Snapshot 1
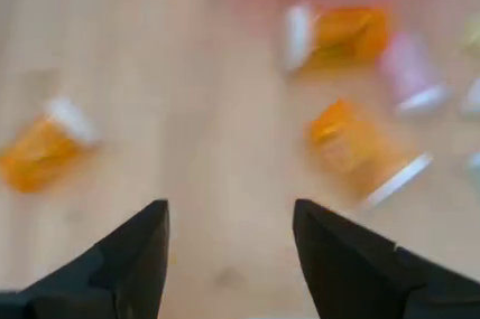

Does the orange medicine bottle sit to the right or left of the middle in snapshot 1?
Left.

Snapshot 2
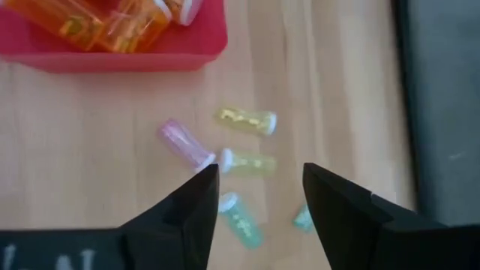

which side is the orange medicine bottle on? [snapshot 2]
Left.

